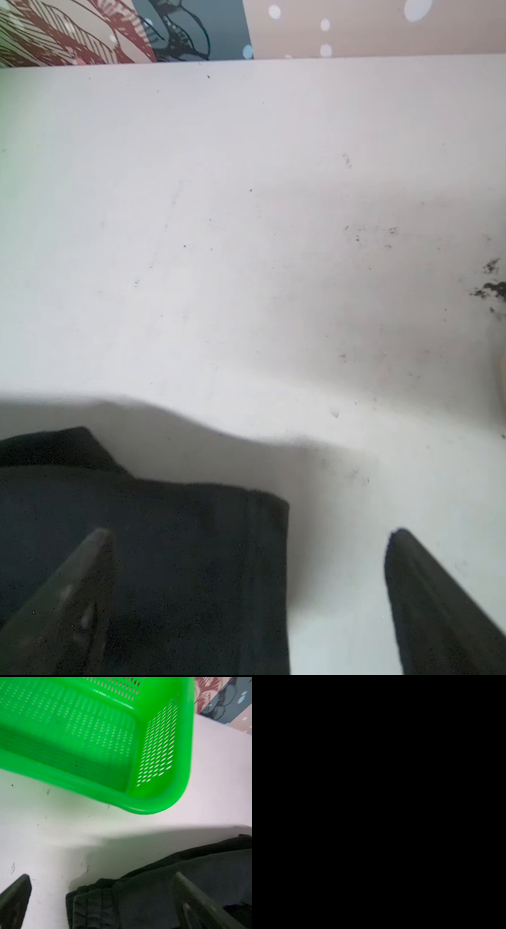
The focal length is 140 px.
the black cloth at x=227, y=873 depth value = 0.21 meters
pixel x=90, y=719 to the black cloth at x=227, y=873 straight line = 0.31 meters
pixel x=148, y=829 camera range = 0.25 meters
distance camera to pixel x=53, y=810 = 0.20 meters
